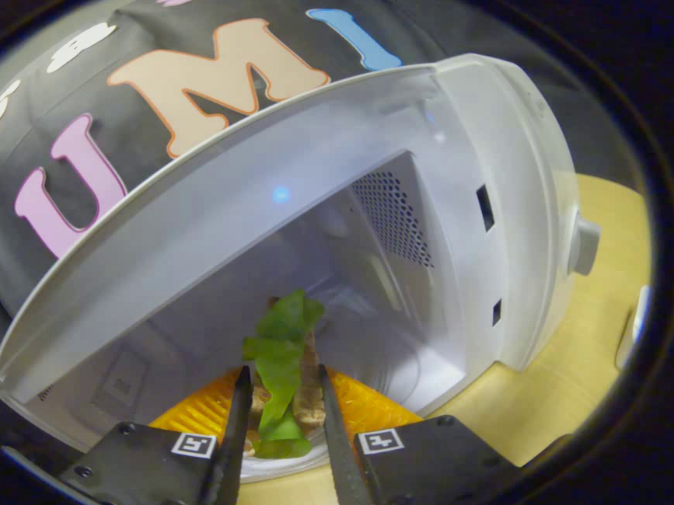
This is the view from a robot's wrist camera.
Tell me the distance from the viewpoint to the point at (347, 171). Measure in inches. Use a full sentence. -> The distance between the lens and the point at (347, 171) is 2.7 inches.
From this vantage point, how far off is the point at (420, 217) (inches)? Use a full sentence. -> Relative to the camera, the point at (420, 217) sits at a depth of 4.3 inches.
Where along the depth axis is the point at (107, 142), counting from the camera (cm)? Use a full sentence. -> The point at (107, 142) lies at roughly 25.6 centimeters from the camera.
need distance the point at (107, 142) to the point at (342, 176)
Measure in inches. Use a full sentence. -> Between the point at (107, 142) and the point at (342, 176), the distance is 19.2 inches.
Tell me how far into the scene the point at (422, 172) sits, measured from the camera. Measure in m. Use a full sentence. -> The depth of the point at (422, 172) is 0.086 meters.
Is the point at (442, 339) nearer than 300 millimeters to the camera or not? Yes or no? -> Yes
